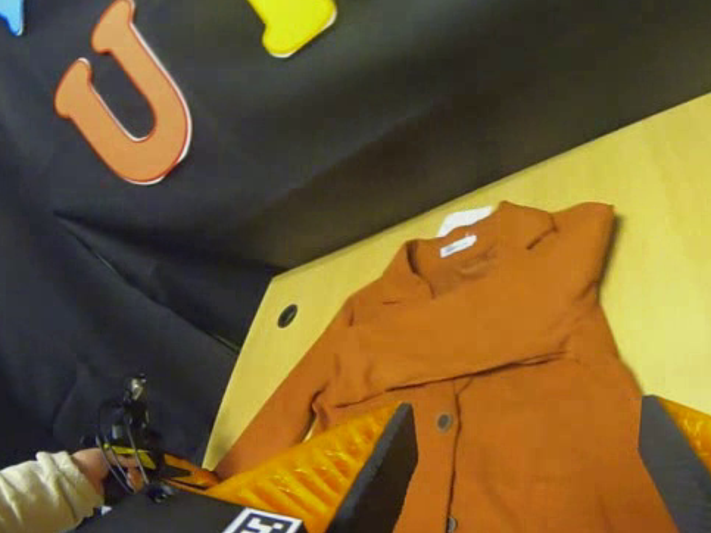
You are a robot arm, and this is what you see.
[INFO] orange ribbed button-up garment in view: yes
